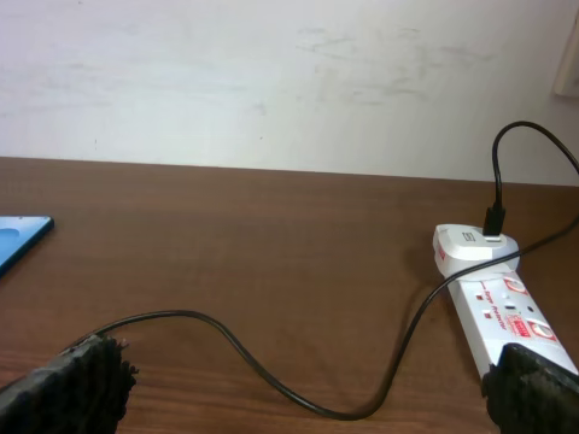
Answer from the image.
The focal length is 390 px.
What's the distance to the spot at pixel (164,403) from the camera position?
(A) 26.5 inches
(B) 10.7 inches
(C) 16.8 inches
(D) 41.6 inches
(B)

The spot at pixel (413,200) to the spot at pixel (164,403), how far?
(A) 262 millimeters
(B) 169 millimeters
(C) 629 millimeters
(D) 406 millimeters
(D)

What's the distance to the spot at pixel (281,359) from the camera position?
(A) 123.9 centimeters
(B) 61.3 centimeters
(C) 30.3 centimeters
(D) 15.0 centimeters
(C)

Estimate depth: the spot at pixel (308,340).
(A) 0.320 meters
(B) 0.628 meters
(A)

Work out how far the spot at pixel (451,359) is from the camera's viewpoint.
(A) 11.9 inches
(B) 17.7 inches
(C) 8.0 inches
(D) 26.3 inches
(A)

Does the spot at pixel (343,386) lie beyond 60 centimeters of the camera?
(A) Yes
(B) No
(B)

